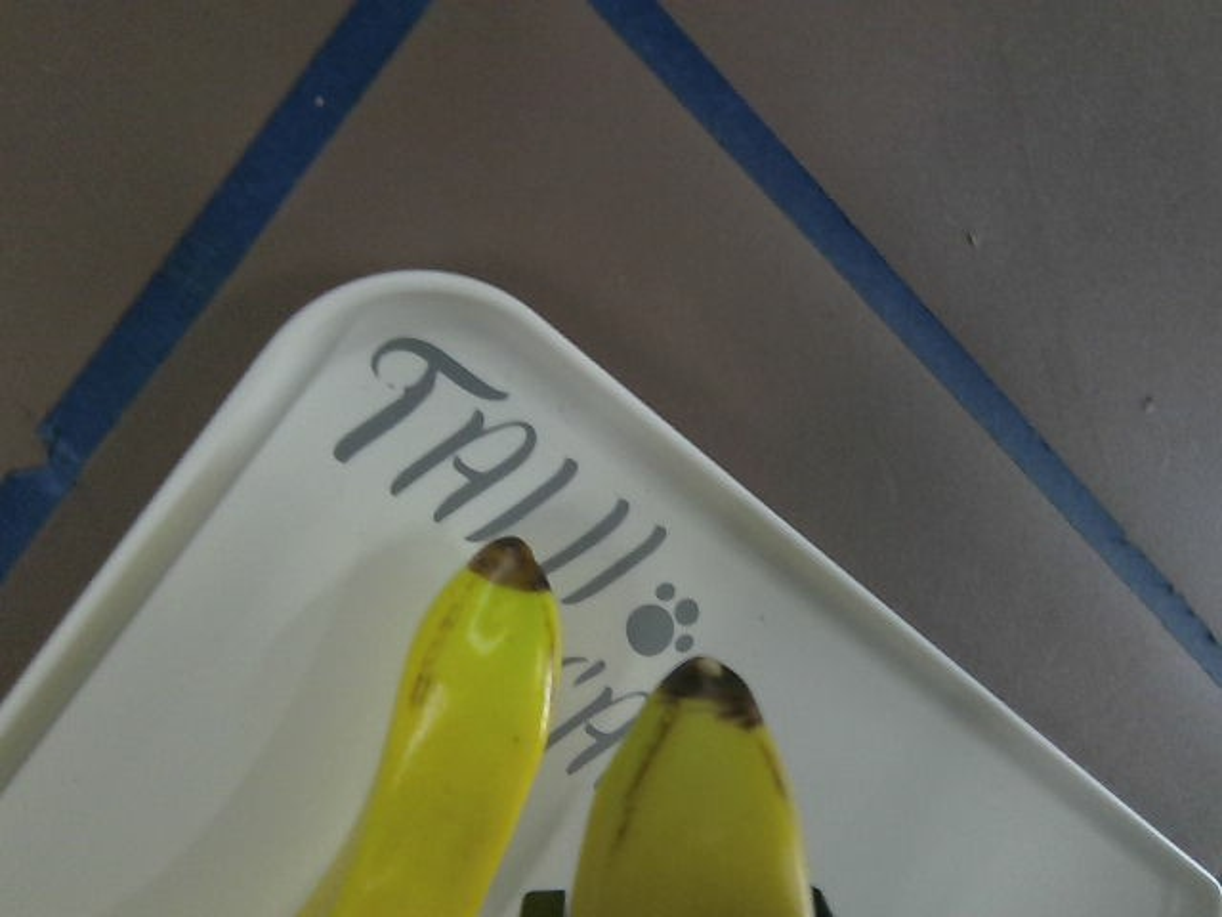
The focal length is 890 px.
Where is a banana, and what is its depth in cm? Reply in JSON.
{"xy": [688, 803], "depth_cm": 13.6}
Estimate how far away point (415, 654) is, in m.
0.178
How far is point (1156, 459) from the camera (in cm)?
25.1
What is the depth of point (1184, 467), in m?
0.255
